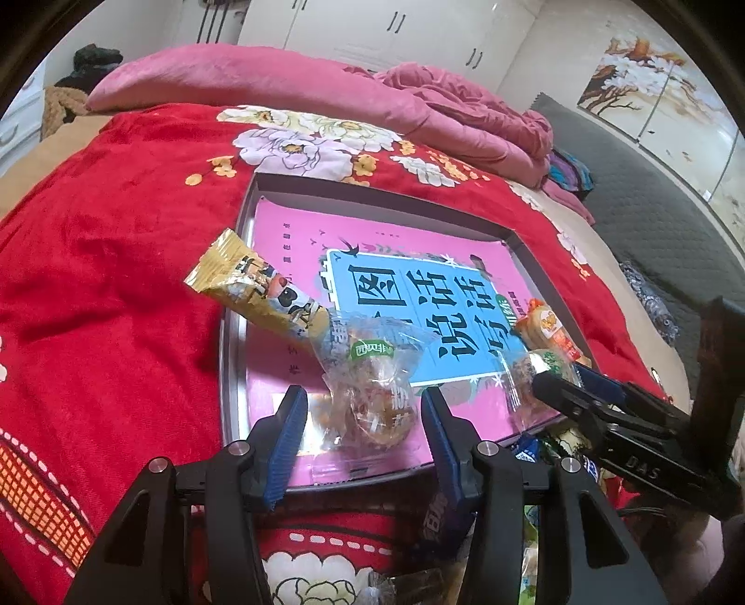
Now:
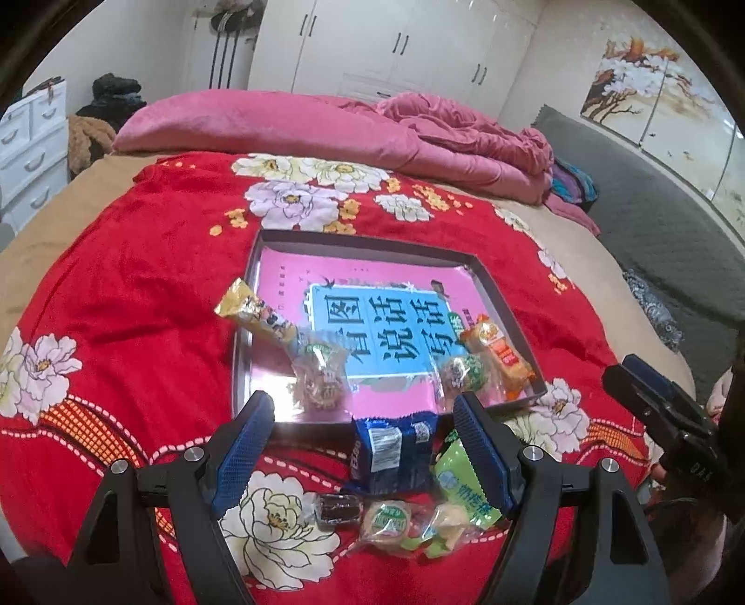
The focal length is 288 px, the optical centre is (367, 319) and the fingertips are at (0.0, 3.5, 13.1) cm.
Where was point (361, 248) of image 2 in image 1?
[388, 208]
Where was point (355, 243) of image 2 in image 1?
[381, 201]
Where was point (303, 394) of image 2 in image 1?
[347, 426]
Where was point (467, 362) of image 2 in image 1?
[546, 360]
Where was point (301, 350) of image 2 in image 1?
[337, 350]
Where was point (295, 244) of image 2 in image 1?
[302, 196]
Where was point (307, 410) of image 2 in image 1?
[355, 451]
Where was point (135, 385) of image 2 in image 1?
[59, 408]
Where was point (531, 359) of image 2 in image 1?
[589, 354]
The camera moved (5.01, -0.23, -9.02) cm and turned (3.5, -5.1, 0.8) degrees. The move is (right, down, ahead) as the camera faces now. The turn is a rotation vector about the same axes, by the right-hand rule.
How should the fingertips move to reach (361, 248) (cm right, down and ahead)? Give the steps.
Same point in image 1: (388, 208)
Lens distortion: small
Corrected for the turn = (388, 208) rotated by (-3.5, 5.1, -0.8) degrees = (412, 226)
Disparity in x = 412 - 361 = 51 px
Pixels from centre = 412 - 367 = 45 px
Depth = (focal length · move right - pixels from centre · move ahead) / disparity = (288 · 5.01 - 45 · (-9.02)) / 51 = (1442.88 - (-405.9)) / 51 = 1848.78 / 51 = 36.3 cm
Right of the camera ≈ -0.7 cm
Down from the camera ≈ -9.1 cm
From the fingertips = (right, down, depth) - fingertips = (-0.7, -9.1, 36.3) - (0.0, 3.5, 13.1) = (-0.7, -12.6, 23.2) cm
Would the fingertips close on that exact spot? no
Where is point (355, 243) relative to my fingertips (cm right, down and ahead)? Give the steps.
Same point in image 1: (381, 201)
Lens distortion: small
Corrected for the turn = (381, 201) rotated by (-3.5, 5.1, -0.8) degrees = (405, 220)
Disparity in x = 405 - 355 = 50 px
Pixels from centre = 405 - 367 = 38 px
Depth = (focal length · move right - pixels from centre · move ahead) / disparity = (288 · 5.01 - 38 · (-9.02)) / 50 = (1442.88 - (-342.76)) / 50 = 1785.64 / 50 = 35.7 cm
Right of the camera ≈ -1.4 cm
Down from the camera ≈ -9.6 cm
From the fingertips = (right, down, depth) - fingertips = (-1.4, -9.6, 35.7) - (0.0, 3.5, 13.1) = (-1.4, -13.1, 22.6) cm
Would the fingertips close on that exact spot? no
